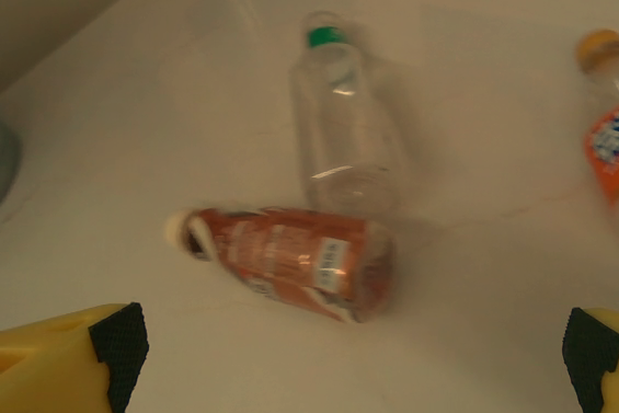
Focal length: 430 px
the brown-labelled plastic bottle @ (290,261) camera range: 23.4 centimetres
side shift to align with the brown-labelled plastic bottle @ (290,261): 3.4 centimetres to the left
